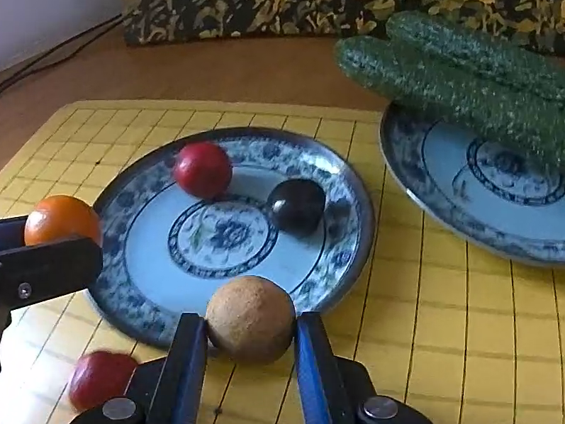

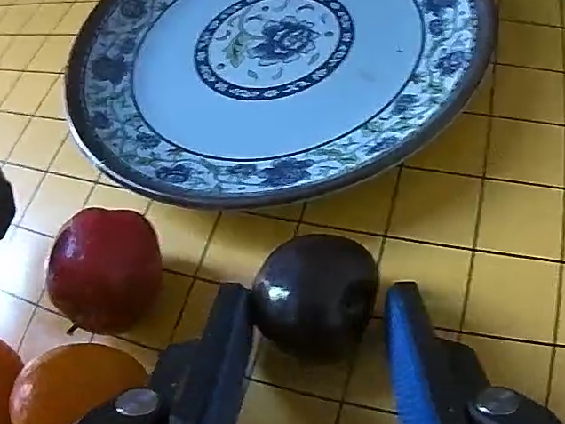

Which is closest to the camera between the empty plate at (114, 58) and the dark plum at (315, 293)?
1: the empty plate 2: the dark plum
2
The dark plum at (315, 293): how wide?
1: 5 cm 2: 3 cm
2
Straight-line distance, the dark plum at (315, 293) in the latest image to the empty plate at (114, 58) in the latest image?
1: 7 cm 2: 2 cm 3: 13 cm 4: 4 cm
3
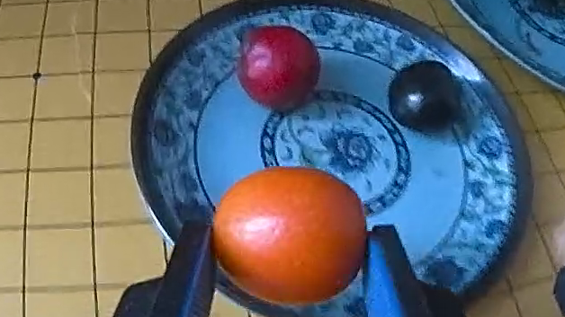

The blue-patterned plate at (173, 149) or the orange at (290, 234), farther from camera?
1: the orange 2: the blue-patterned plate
2
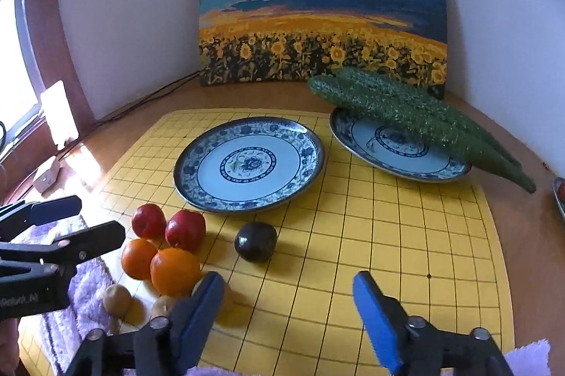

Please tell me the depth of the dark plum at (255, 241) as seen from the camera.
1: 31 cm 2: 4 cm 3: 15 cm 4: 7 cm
3
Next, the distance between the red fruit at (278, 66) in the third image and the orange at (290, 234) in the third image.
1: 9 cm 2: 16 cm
1
